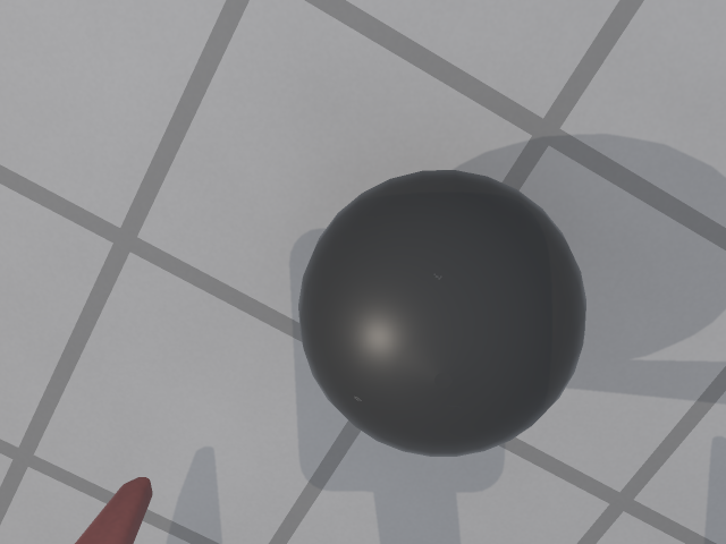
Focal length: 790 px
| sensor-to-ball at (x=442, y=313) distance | 0.091 metres |
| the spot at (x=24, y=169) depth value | 0.129 metres |
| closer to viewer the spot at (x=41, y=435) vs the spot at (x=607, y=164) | the spot at (x=607, y=164) |
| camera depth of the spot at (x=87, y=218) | 0.131 metres |
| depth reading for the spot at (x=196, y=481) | 0.149 metres |
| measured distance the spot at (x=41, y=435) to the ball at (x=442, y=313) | 0.093 metres |
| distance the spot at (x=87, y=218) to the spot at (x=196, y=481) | 0.053 metres |
